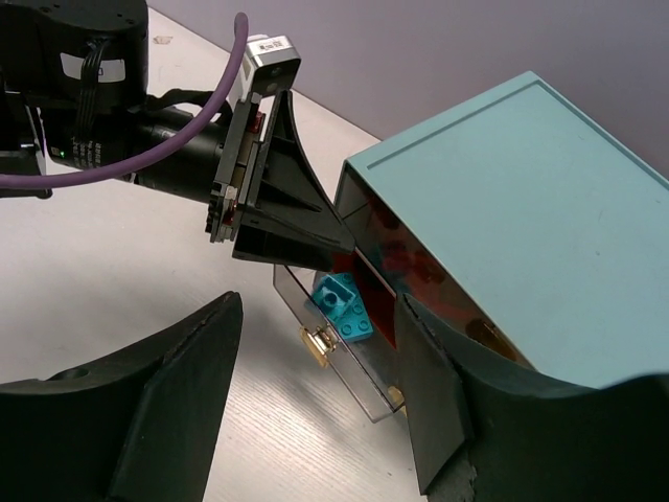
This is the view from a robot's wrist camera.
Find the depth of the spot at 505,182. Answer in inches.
12.5
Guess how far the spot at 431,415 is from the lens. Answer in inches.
3.8
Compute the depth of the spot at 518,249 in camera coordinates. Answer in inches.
11.3
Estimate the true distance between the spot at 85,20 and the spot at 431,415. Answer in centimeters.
22.9
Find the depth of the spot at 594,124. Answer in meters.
0.366
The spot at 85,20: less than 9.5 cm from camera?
No.
